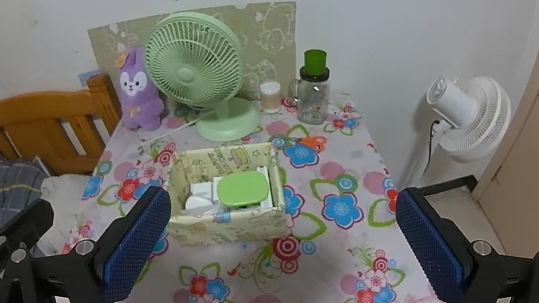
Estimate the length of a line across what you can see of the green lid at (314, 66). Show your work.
Actual span: about 6.2 cm
Endpoints: (314, 76), (315, 49)
Span in the image = sqrt((315 - 314)^2 + (76 - 49)^2) = 27 px
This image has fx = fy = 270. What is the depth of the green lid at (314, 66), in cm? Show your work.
Depth = focal length * actual span / span in the image = 270 * 6.2 / 27 = 62.0 cm
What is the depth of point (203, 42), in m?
0.46
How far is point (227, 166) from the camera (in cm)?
51.4
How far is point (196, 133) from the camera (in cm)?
68.0
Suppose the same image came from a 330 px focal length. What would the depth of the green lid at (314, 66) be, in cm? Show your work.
Depth = focal length * actual span / span in the image = 330 * 6.2 / 27 = 75.8 cm
